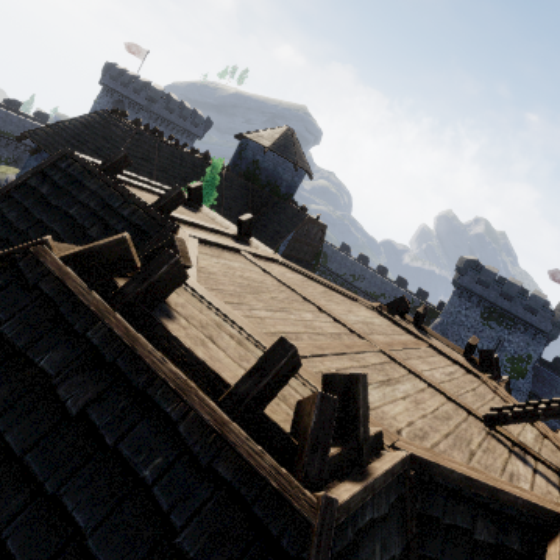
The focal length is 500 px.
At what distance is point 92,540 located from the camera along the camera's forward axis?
2.81 m

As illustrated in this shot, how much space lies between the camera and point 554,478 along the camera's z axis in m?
5.65

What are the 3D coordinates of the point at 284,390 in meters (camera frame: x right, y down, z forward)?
(0.05, 0.82, 3.98)

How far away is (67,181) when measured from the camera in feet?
27.3

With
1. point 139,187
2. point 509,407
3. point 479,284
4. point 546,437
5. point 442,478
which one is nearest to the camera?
point 442,478

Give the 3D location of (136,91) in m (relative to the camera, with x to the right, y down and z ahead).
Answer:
(-17.89, -23.91, 61.82)

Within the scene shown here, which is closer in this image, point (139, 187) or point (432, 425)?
point (432, 425)

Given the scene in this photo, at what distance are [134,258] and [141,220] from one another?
3.58 metres

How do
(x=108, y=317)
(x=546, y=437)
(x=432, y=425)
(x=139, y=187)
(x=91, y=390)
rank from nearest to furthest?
(x=91, y=390) < (x=108, y=317) < (x=432, y=425) < (x=546, y=437) < (x=139, y=187)

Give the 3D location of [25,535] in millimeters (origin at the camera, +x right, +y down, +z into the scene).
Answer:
(-1292, 1284, 2893)

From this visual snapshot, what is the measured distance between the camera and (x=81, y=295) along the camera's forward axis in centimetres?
369

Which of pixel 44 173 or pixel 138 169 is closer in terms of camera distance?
pixel 44 173

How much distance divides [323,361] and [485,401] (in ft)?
12.1

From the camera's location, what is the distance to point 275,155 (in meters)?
34.6

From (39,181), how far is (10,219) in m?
0.81

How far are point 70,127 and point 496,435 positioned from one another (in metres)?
26.5

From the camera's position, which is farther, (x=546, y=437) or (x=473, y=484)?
(x=546, y=437)

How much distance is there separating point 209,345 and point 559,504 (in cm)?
359

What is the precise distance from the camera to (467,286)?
165ft

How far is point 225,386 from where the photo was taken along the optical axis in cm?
331

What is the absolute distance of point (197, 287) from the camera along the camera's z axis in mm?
5122

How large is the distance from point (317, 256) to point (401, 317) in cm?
2651

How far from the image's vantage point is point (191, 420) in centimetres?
307
